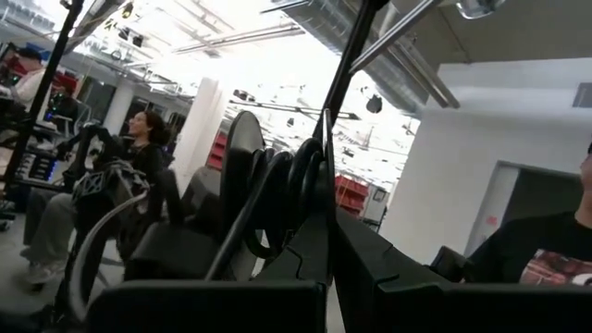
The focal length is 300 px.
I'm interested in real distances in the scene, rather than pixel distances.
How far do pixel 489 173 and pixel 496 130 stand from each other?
0.472 metres

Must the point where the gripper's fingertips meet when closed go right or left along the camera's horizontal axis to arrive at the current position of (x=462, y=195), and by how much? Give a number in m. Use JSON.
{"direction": "right", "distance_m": 1.800}

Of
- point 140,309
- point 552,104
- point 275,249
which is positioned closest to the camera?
point 140,309

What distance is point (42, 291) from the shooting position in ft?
6.438

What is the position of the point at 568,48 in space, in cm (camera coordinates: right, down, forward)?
(250.5, -111.6, 274.8)

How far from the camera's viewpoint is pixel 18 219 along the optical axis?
2615mm

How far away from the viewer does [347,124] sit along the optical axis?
502.9 cm

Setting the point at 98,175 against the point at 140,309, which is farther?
the point at 98,175

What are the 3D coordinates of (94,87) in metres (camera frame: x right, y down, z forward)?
(-3.365, -1.353, 4.916)

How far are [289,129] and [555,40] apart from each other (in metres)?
3.661

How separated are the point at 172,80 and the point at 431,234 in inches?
185.45

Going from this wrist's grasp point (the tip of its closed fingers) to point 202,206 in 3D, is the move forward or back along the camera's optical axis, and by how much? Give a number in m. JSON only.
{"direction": "forward", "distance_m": 0.135}

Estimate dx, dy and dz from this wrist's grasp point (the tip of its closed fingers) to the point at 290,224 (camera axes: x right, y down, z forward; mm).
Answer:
(-13, 2, 4)

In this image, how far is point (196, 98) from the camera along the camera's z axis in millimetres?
5225

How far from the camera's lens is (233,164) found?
0.119 m

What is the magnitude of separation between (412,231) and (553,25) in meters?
2.374

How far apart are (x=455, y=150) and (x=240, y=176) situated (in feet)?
12.491

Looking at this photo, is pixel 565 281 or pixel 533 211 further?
pixel 533 211

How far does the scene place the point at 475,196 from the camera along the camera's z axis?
3.193 metres

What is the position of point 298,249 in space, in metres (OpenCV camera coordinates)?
(0.000, 0.019, 0.072)

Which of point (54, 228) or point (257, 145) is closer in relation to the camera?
point (257, 145)

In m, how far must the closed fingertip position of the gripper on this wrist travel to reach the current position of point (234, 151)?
0.046

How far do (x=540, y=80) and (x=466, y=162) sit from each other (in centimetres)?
106.8

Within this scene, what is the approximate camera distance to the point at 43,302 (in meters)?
1.890

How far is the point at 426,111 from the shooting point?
12.430ft

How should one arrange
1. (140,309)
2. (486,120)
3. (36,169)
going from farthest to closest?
(486,120), (36,169), (140,309)

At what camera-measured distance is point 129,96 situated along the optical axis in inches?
199.84
